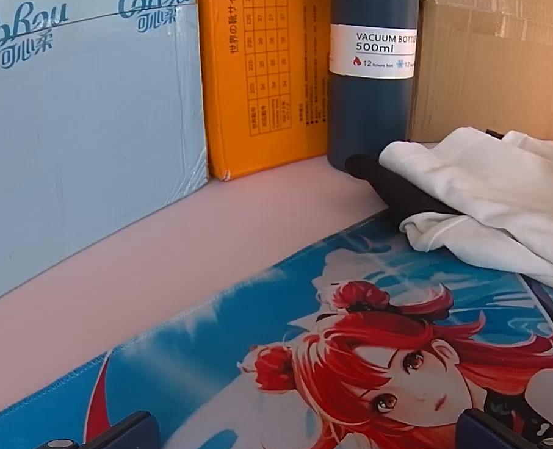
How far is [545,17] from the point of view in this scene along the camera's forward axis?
0.390 m

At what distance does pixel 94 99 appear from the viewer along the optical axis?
0.246 m

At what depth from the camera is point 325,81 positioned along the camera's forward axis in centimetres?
37.0

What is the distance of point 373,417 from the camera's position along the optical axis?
14.8 centimetres

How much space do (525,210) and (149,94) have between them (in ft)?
0.787

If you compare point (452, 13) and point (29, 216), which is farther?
point (452, 13)

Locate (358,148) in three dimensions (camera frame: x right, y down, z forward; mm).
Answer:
(62, -60, 347)

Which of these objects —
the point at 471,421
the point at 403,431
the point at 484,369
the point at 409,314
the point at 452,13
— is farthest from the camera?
the point at 452,13

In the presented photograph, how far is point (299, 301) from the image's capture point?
212mm

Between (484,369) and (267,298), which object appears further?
(267,298)

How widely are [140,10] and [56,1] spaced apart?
0.056 m

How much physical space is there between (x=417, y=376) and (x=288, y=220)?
14.5cm

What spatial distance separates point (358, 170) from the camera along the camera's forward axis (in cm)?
29.3

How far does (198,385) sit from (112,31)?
0.203 metres

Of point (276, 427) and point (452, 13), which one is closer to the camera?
point (276, 427)

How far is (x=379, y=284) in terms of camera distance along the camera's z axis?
219 millimetres

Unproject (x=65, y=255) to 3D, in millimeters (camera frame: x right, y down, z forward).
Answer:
(-130, 15, 258)

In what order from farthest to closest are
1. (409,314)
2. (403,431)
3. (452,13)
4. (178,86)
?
(452,13) → (178,86) → (409,314) → (403,431)

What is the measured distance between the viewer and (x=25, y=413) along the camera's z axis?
0.154 metres

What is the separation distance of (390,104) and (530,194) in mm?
122

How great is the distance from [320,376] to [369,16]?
251 mm

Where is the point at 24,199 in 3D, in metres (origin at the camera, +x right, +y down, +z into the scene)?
(-0.140, -0.019, 0.227)

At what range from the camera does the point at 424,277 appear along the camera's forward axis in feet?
0.732
